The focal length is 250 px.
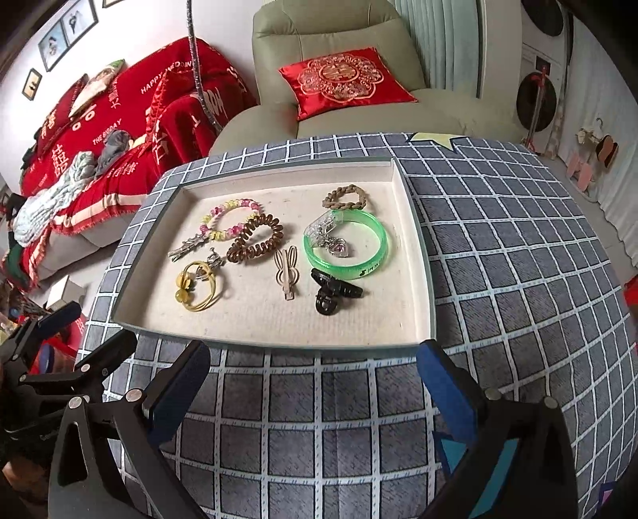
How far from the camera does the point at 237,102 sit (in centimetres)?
101.7

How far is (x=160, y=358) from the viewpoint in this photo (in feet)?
0.629

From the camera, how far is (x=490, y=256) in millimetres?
194

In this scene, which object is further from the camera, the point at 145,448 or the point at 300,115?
the point at 300,115

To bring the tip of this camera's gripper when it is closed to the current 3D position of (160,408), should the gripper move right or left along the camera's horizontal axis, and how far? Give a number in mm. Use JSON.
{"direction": "left", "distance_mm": 52}

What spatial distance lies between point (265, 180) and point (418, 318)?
0.235 meters

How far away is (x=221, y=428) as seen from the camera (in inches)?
5.96

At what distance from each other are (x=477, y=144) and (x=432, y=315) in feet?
1.191

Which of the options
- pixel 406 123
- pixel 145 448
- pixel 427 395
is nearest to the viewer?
pixel 145 448

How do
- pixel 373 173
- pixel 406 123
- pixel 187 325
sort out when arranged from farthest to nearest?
pixel 406 123
pixel 373 173
pixel 187 325

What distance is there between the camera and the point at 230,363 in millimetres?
182

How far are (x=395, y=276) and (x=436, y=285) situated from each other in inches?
1.45

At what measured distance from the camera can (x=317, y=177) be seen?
0.912ft

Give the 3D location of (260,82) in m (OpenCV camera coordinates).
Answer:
(-0.237, -0.864, 0.848)

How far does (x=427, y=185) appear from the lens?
0.262m

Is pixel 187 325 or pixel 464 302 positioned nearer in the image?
pixel 464 302

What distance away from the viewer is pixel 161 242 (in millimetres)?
266

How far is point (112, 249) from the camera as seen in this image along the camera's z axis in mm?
1211

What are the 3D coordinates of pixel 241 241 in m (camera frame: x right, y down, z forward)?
(-0.071, -0.031, 0.235)

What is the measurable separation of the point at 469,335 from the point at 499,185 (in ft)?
0.762

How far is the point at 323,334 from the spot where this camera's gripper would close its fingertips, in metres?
0.054

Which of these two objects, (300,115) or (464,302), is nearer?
(464,302)

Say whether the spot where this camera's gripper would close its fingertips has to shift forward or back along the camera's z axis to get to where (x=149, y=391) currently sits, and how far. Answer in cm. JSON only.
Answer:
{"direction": "back", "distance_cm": 6.5}

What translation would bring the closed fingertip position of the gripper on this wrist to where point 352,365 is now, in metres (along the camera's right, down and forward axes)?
(0.028, 0.030, 0.038)

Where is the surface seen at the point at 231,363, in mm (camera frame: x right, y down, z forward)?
(-65, 73, 182)

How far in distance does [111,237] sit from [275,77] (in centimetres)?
115.1

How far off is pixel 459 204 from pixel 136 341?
333 millimetres
